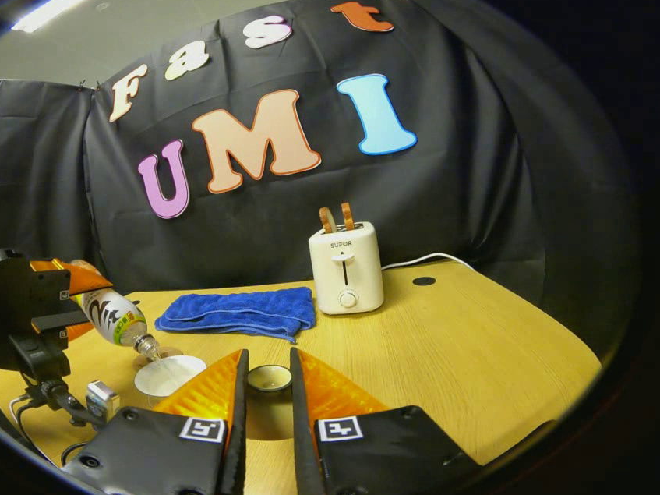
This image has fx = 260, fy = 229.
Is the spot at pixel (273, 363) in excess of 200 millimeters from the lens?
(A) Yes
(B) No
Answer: (A)
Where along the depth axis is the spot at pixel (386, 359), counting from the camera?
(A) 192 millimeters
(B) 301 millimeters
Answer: (B)
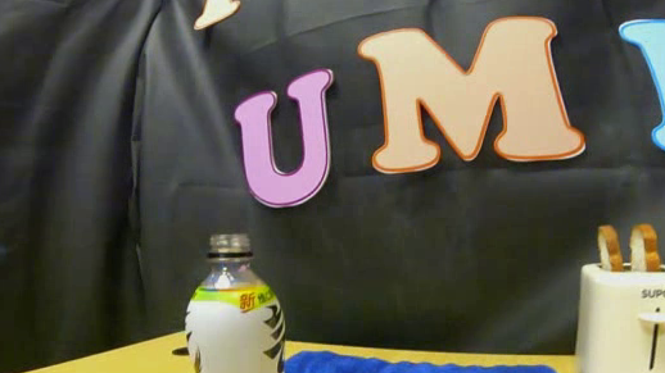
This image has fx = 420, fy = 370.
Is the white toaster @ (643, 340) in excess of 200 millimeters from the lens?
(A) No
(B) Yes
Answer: (B)
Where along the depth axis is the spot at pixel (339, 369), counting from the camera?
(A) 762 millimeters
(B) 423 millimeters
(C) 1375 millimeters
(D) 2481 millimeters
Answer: (B)
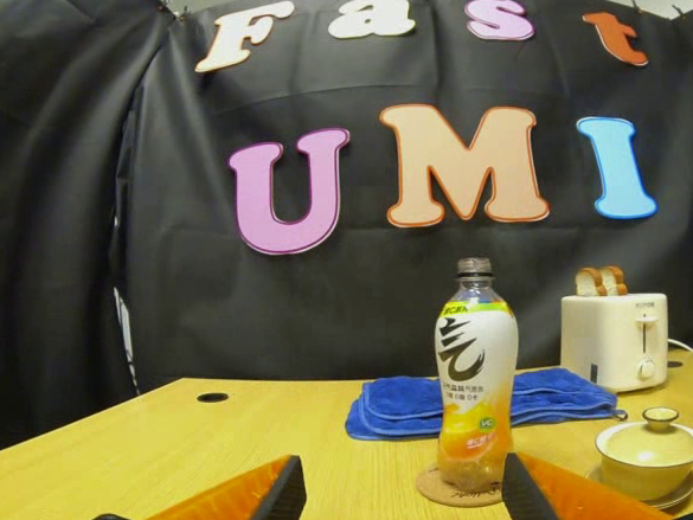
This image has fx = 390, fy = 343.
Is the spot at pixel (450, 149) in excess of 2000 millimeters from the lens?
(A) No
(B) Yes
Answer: (A)
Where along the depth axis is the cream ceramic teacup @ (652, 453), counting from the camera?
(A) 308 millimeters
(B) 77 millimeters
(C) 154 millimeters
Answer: (C)
